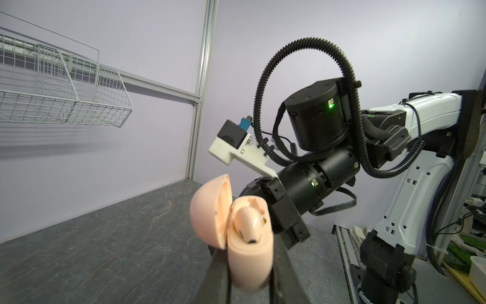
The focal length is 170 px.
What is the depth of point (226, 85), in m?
0.83
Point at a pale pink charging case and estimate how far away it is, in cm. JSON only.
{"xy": [249, 262], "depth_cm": 6.6}
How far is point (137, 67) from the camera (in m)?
0.56
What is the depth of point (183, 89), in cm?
77.6
